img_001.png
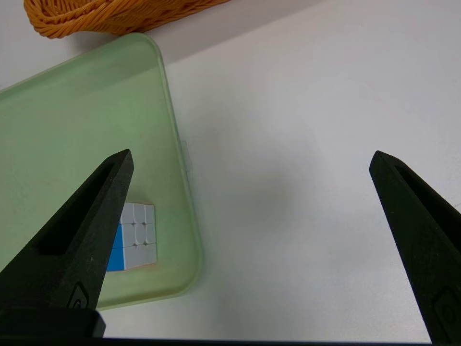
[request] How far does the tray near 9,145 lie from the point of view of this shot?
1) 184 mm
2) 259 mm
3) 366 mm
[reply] 3) 366 mm
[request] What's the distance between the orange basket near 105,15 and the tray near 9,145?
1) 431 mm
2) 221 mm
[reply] 2) 221 mm
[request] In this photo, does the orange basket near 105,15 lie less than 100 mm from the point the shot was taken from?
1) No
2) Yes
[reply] 1) No
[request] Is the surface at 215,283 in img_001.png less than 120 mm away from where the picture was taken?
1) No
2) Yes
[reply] 1) No
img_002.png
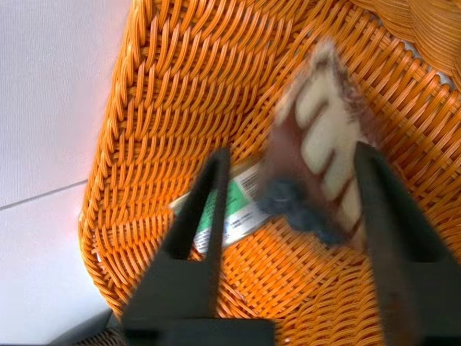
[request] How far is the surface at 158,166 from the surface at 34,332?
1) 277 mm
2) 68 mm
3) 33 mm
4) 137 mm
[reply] 1) 277 mm
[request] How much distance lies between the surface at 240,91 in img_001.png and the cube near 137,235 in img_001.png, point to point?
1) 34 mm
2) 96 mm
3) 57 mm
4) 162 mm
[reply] 4) 162 mm
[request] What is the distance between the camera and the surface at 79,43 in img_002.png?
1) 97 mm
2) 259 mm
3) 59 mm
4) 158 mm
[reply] 4) 158 mm
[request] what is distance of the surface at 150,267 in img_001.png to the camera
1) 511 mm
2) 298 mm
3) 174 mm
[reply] 2) 298 mm
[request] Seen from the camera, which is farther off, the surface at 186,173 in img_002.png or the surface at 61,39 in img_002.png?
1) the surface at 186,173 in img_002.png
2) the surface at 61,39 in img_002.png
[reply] 1) the surface at 186,173 in img_002.png
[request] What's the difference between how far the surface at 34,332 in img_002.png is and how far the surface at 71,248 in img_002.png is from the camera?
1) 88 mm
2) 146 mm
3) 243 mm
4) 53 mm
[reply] 1) 88 mm
